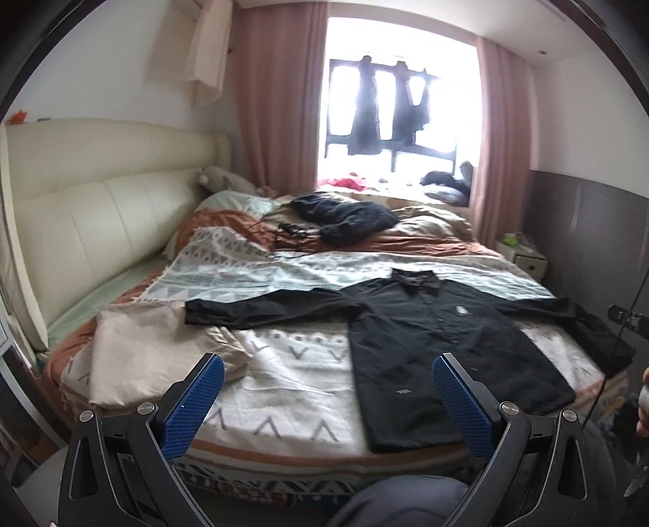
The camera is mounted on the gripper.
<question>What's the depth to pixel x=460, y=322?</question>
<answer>~593 mm</answer>
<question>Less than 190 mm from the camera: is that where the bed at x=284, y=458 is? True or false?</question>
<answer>false</answer>
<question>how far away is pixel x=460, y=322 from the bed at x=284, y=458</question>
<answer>~545 mm</answer>
